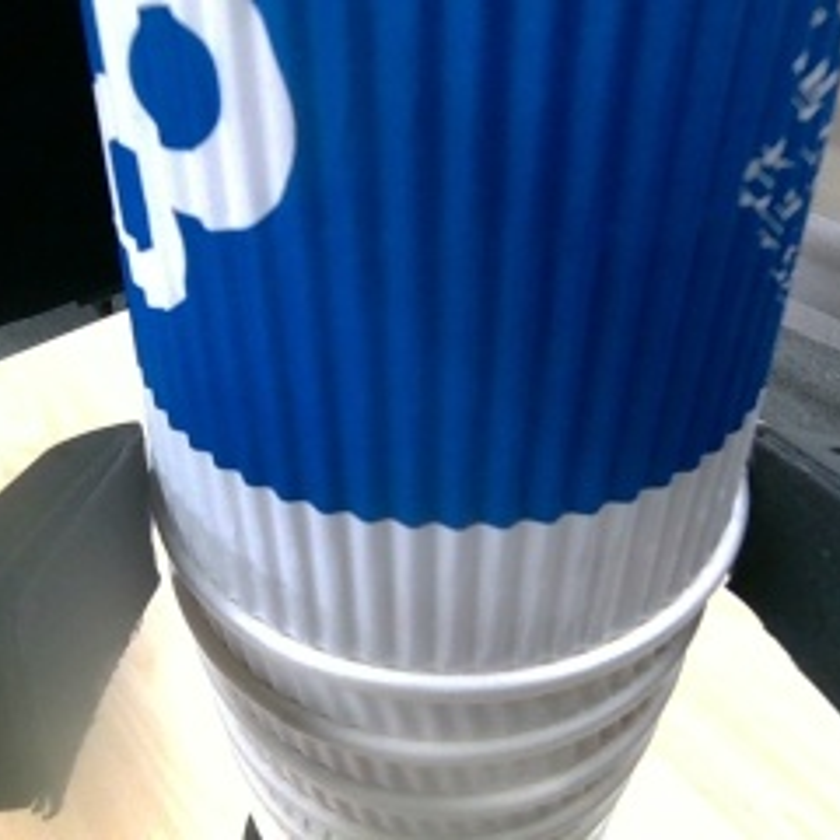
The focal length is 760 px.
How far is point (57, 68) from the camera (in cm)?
91.7
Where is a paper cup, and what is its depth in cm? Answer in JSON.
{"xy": [460, 197], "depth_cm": 4.5}
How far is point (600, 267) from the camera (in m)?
0.048
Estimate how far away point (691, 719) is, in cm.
34.5
